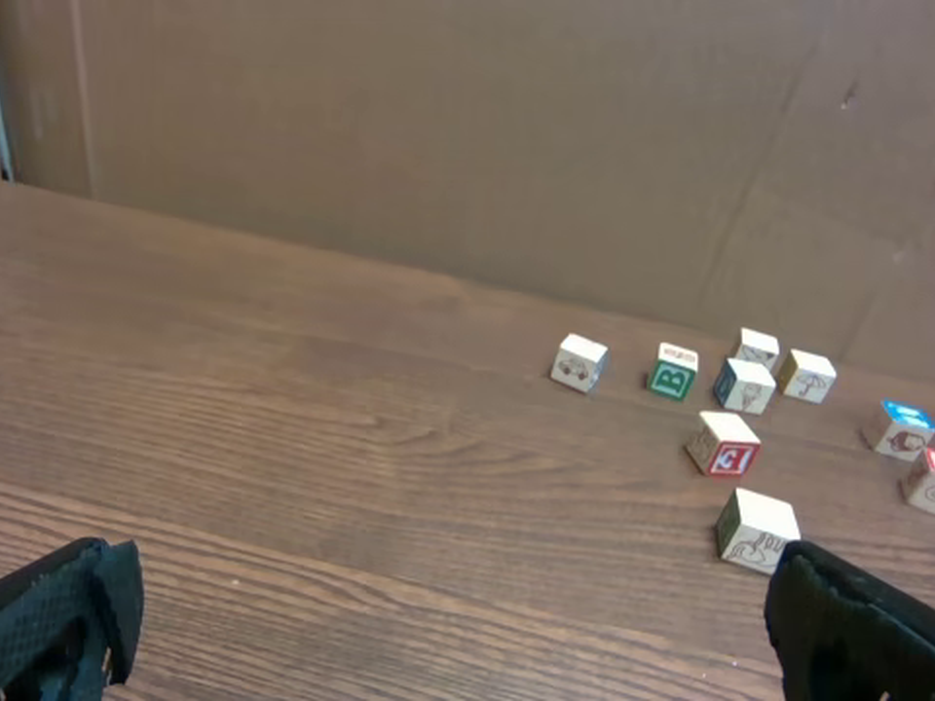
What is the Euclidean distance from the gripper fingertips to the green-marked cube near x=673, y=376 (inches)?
16.7
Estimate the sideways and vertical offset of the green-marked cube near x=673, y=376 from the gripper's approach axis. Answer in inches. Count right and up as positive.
+7.2, -6.1
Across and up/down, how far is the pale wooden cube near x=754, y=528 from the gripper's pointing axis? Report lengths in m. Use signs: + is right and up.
+0.167, -0.153
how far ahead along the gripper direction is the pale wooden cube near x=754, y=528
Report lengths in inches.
7.1
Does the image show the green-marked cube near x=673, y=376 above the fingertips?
yes
